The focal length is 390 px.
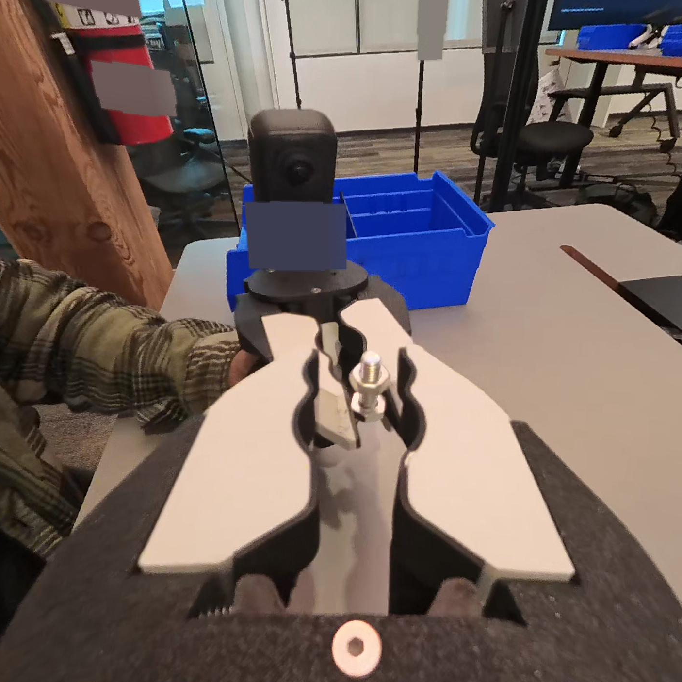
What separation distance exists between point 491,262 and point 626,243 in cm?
22.5

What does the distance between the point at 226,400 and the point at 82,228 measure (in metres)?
0.722

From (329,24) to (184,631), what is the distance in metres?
5.334

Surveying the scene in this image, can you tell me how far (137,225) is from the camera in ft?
2.537

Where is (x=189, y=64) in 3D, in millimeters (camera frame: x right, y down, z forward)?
(-959, -1748, 2768)

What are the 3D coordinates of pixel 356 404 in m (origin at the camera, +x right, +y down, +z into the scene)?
(0.007, 0.027, 0.157)

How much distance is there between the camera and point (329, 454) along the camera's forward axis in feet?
1.050

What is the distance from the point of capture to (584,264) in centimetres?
55.7

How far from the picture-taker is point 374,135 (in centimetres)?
485.0

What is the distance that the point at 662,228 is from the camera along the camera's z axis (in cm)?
223.7

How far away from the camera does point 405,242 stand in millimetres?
418

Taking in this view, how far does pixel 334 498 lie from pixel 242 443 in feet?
0.739

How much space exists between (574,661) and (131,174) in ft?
2.978

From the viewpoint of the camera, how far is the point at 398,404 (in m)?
0.156

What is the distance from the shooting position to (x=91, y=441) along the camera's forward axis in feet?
4.122

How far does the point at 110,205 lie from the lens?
27.10 inches

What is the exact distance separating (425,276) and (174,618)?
43.1cm

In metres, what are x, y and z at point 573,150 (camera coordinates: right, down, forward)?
(1.227, -0.979, 2.103)
